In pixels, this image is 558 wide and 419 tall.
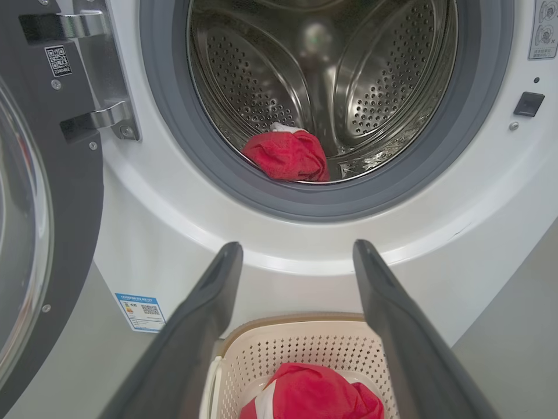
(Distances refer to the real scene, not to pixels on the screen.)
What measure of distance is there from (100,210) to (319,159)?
26.8 centimetres

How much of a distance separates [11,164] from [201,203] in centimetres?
18.4

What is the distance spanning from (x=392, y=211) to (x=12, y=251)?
0.363 metres

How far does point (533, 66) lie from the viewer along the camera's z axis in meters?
0.222

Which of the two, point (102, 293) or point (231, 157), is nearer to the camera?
point (231, 157)

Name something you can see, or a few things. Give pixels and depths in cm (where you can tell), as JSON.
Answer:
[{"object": "drum", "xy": [379, 75]}, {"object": "door", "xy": [70, 232], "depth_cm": 26.1}]

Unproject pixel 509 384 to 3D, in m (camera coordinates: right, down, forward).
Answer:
(0.410, 0.314, 0.463)

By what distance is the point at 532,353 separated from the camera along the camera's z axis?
50.5cm

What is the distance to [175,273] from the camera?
42.3 centimetres

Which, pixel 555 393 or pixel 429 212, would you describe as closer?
pixel 429 212

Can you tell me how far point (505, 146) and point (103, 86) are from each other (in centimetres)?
40.1

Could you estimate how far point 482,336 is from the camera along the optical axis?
0.536 metres

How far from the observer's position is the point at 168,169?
0.331m

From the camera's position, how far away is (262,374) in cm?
48.1

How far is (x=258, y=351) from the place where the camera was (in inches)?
17.80

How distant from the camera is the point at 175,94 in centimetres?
27.7

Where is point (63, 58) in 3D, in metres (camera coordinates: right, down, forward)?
(-0.167, -0.117, 0.217)

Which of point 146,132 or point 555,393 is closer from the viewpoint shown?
point 146,132
